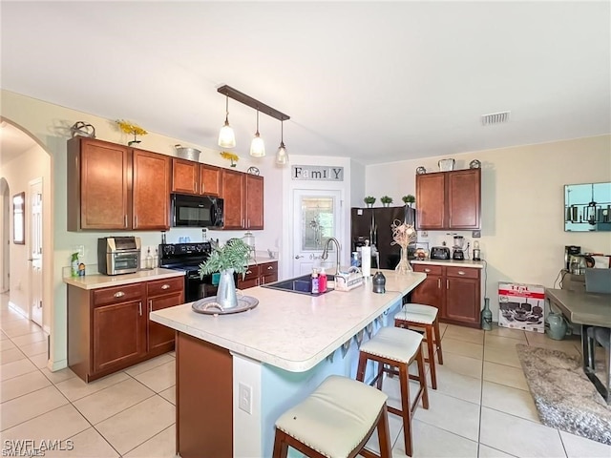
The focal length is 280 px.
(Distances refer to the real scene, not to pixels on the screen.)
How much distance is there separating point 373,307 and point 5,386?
338 centimetres

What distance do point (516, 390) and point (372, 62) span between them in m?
3.02

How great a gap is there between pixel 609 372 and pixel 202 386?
3.06 metres

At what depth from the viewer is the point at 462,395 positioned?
2.46 metres

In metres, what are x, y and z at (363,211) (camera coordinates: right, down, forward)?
(0.99, -0.30, 4.88)

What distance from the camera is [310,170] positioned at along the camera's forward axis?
479cm

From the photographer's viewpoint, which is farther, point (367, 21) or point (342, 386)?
point (367, 21)

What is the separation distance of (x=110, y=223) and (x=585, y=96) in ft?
15.5

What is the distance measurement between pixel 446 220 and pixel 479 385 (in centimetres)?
246

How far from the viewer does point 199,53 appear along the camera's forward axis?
1.95 m

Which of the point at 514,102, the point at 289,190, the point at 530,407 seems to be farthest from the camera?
the point at 289,190

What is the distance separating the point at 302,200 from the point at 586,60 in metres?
3.53

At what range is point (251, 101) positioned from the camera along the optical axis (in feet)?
8.64

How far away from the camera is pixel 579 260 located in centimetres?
360

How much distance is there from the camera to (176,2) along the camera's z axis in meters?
1.51

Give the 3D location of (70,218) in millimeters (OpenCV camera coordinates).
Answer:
(-2373, -101, 2869)

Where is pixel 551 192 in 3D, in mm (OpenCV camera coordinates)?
(3444, -515, 3986)

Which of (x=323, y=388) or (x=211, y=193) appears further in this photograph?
(x=211, y=193)

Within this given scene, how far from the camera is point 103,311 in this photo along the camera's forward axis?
266cm

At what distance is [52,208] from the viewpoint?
2836mm

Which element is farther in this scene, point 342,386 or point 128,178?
point 128,178

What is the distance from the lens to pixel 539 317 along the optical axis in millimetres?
3865

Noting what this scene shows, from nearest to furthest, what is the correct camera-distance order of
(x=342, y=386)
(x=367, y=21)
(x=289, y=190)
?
(x=342, y=386) < (x=367, y=21) < (x=289, y=190)
